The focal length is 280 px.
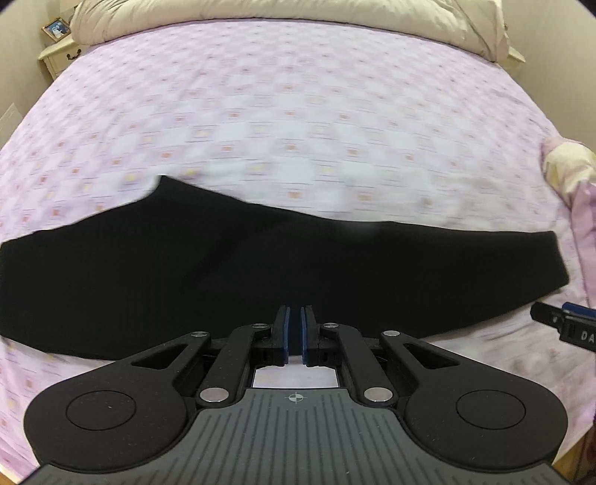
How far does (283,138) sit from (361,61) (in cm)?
31.8

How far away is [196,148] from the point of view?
12.92 inches

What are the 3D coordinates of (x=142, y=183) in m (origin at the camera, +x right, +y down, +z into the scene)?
(-0.193, -0.073, 0.297)

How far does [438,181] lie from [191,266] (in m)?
0.323

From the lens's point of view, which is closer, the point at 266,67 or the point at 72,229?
the point at 72,229

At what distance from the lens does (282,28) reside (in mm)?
557

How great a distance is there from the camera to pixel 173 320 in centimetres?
22.0

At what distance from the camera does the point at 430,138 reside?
14.92 inches

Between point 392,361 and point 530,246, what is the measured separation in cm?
36.0

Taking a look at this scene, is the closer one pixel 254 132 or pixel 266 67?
pixel 254 132

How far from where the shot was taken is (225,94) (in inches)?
15.33

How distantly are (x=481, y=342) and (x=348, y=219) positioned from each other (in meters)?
0.204

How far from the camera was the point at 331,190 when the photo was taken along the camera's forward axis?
1.023ft

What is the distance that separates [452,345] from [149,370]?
0.883 ft

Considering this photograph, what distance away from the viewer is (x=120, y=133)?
0.342m

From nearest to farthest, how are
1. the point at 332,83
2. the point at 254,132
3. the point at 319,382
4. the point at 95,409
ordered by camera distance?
the point at 95,409
the point at 319,382
the point at 254,132
the point at 332,83

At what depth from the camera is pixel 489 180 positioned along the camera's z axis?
35.2cm

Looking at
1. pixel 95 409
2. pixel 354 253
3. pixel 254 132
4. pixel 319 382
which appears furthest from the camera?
pixel 254 132

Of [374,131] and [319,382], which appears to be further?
[374,131]

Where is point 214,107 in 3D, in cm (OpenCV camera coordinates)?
(-12.8, -20.6, 37.3)

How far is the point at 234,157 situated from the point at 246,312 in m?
0.194

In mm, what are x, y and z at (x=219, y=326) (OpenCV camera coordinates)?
(-68, 72, 222)

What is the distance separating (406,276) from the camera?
0.252 meters
